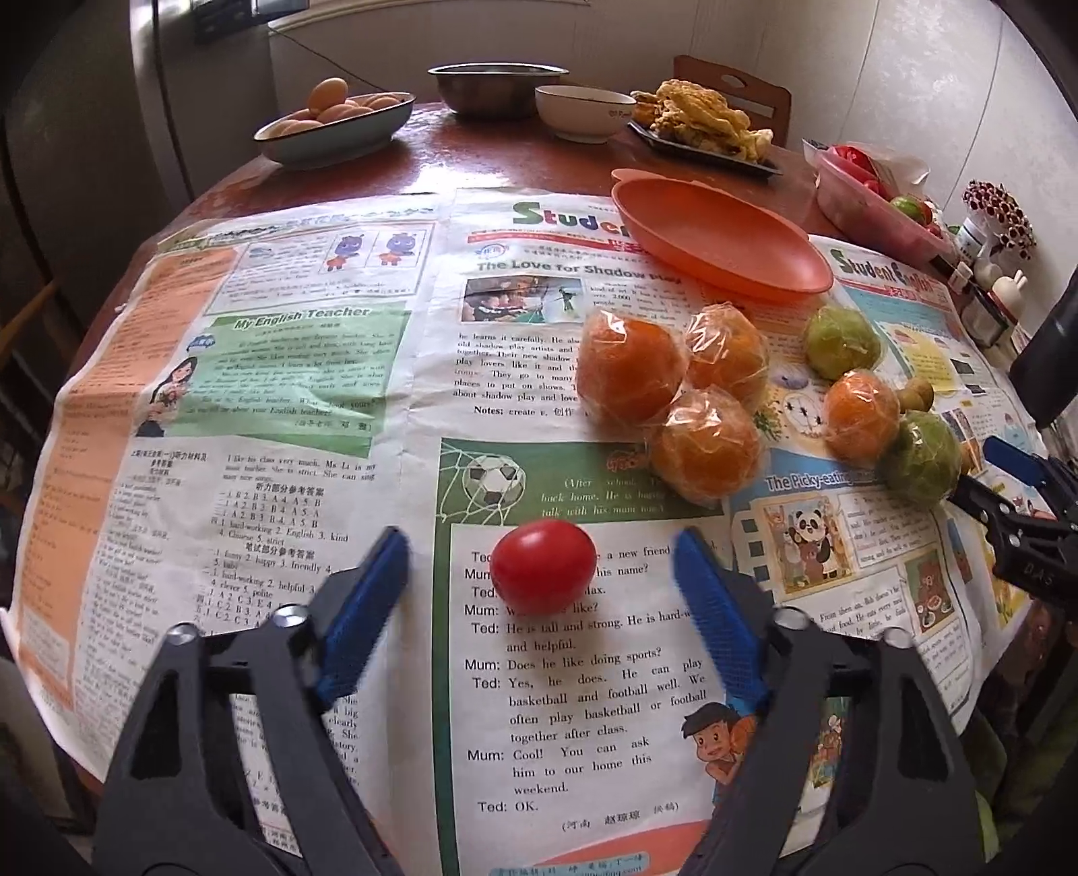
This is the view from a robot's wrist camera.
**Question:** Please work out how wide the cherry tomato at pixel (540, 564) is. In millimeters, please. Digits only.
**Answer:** 29

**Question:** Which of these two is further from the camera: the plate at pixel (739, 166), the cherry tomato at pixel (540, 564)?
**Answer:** plate

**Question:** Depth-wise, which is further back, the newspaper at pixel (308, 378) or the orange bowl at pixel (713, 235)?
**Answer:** orange bowl

